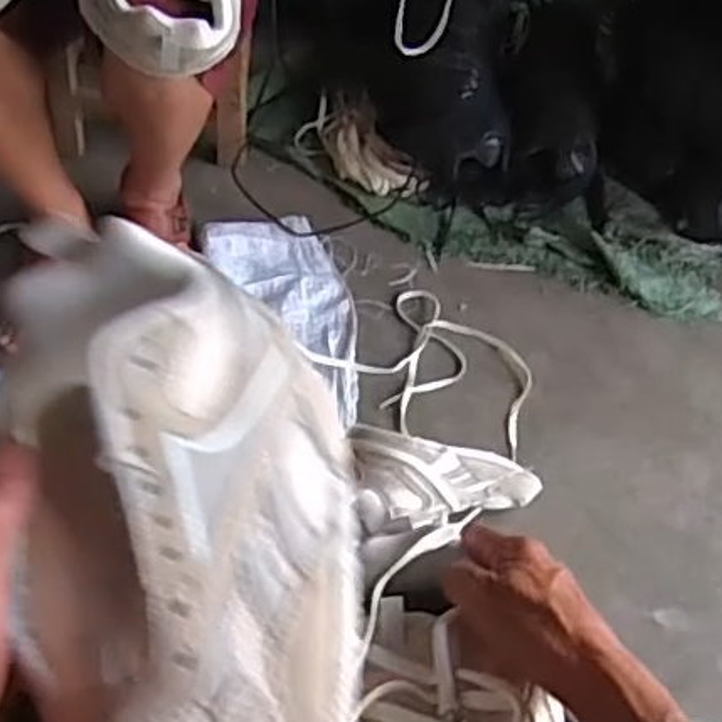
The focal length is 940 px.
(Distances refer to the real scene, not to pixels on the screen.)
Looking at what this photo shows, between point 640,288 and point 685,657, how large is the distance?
24.04 inches

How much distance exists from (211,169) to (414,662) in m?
1.231

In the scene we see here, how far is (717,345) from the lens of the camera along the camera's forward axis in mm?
1456

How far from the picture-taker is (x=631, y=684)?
39.0cm

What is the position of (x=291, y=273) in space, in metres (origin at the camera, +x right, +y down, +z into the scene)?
(-0.105, -0.133, 1.447)

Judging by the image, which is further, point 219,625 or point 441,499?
point 441,499

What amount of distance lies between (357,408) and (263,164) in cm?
56.0

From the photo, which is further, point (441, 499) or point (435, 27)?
point (435, 27)

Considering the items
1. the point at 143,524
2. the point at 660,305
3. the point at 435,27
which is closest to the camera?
the point at 143,524

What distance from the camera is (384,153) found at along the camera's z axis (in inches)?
64.33

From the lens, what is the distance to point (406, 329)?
1.404 meters

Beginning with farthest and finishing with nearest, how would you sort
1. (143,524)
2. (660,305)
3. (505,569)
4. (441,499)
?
(660,305) > (441,499) > (505,569) > (143,524)

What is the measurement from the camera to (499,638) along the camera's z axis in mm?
439

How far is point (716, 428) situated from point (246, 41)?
3.073 feet

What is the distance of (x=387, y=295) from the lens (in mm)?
1456

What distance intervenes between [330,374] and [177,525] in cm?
103.4

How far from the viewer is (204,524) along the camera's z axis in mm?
293

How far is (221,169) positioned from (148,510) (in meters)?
1.338

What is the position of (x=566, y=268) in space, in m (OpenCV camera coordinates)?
(0.334, -0.150, 1.533)

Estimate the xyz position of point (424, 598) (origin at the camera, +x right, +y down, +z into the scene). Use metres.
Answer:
(0.033, 0.122, 0.477)

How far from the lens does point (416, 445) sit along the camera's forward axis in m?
1.059

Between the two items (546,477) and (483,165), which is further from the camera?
(483,165)

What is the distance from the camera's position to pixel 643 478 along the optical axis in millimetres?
1283
